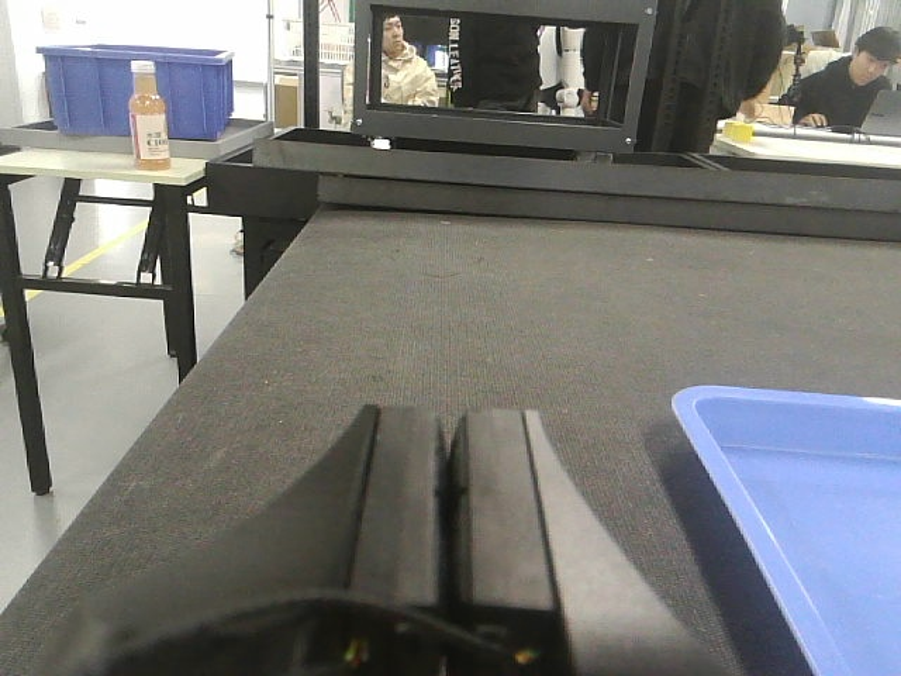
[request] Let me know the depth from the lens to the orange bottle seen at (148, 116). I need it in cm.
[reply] 127.6 centimetres
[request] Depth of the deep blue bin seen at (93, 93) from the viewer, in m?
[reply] 1.314 metres
